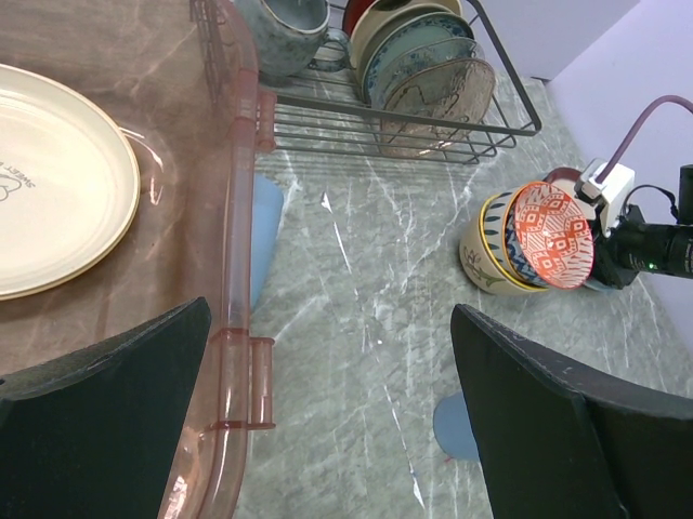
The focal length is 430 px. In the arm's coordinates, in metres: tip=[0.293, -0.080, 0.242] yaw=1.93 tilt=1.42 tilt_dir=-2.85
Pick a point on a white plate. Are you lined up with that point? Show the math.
White plate: pixel (68, 164)
Where the gripper would land, going straight down: (264, 366)
Gap right in the image ≈ -0.147 m
Gap up in the image ≈ 0.176 m
Image right, in the arm's axes = (cos(yaw), sin(yaw)) = (cos(1.93), sin(1.93)) = (-0.352, 0.936)
Image up, in the arm's axes = (-sin(yaw), cos(yaw)) = (-0.936, -0.352)
Move = gap right · image right + gap up · image up = -0.147 · (-0.352, 0.936) + 0.176 · (-0.936, -0.352) = (-0.113, -0.200) m
Goal = tip + move = (0.293, -0.080) + (-0.113, -0.200) = (0.180, -0.280) m
Distance to move = √((-0.113)² + (-0.200)²) = 0.230 m
Lined up (within 0.02 m)? 0.230 ≥ 0.02, so no
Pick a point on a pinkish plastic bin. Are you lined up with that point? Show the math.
Pinkish plastic bin: pixel (126, 53)
Where the gripper would land, going straight down: (264, 366)
Gap right in the image ≈ -0.145 m
Gap up in the image ≈ 0.339 m
Image right, in the arm's axes = (cos(yaw), sin(yaw)) = (cos(1.93), sin(1.93)) = (-0.352, 0.936)
Image up, in the arm's axes = (-sin(yaw), cos(yaw)) = (-0.936, -0.352)
Move = gap right · image right + gap up · image up = -0.145 · (-0.352, 0.936) + 0.339 · (-0.936, -0.352) = (-0.266, -0.255) m
Goal = tip + move = (0.293, -0.080) + (-0.266, -0.255) = (0.027, -0.335) m
Distance to move = √((-0.266)² + (-0.255)²) = 0.368 m
Lined up (within 0.02 m)? 0.368 ≥ 0.02, so no
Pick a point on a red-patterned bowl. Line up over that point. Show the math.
Red-patterned bowl: pixel (552, 227)
Where the gripper would land, going straight down: (264, 366)
Gap right in the image ≈ 0.340 m
Gap up in the image ≈ 0.227 m
Image right, in the arm's axes = (cos(yaw), sin(yaw)) = (cos(1.93), sin(1.93)) = (-0.352, 0.936)
Image up, in the arm's axes = (-sin(yaw), cos(yaw)) = (-0.936, -0.352)
Move = gap right · image right + gap up · image up = 0.340 · (-0.352, 0.936) + 0.227 · (-0.936, -0.352) = (-0.332, 0.238) m
Goal = tip + move = (0.293, -0.080) + (-0.332, 0.238) = (-0.039, 0.158) m
Distance to move = √((-0.332)² + 0.238²) = 0.408 m
Lined up before the move (within 0.02 m)? 0.408 ≥ 0.02, so no
